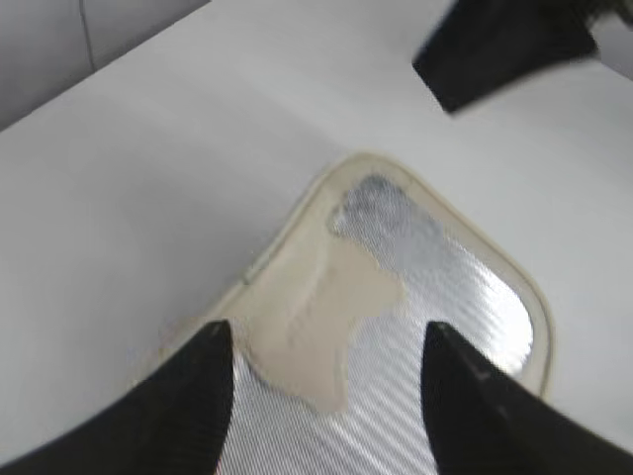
Question: Depth reading at the point at (494, 204)? Report lengths in centimeters.
Answer: 38.2 centimeters

Question: Work out how far the point at (208, 452) is from the camera's viewpoint. Report lengths in centimeters.
Answer: 9.8 centimeters

Question: Please estimate how far the point at (208, 452) lies from the point at (555, 348). Report lengths in centimeters.
Answer: 30.3 centimeters

Question: Roughly how far is the point at (494, 204) from the point at (146, 329) in the actual scene? Report lengths in centimeters.
Answer: 26.8 centimeters

